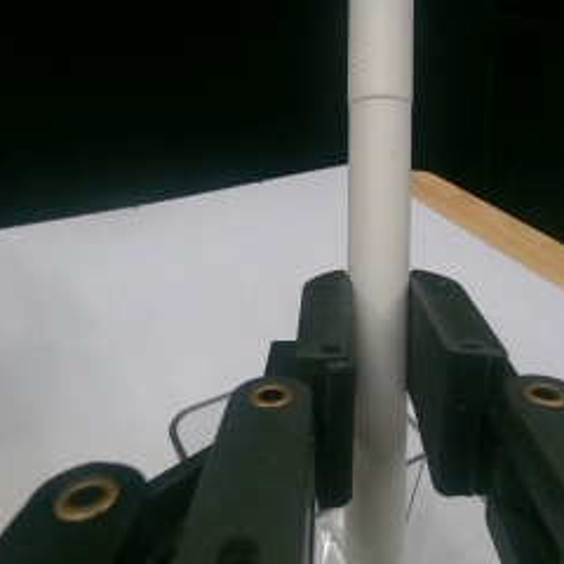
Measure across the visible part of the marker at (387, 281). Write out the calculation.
Physical size ~ 1.1 cm
Endpoints: (351, 281), (407, 282)
Size in the image = sqrt((407 - 351)**2 + (282 - 281)**2) = 56 px
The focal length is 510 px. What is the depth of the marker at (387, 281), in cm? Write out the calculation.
Distance from the camera = focal length * physical size / size in the image = 510 * 1.1 / 56 = 10.0 cm
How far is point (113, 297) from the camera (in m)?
0.353
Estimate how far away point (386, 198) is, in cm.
9.5
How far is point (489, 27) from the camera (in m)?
1.231
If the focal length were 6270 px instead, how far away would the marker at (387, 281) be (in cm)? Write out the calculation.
Distance from the camera = focal length * physical size / size in the image = 6270 * 1.1 / 56 = 123.2 cm
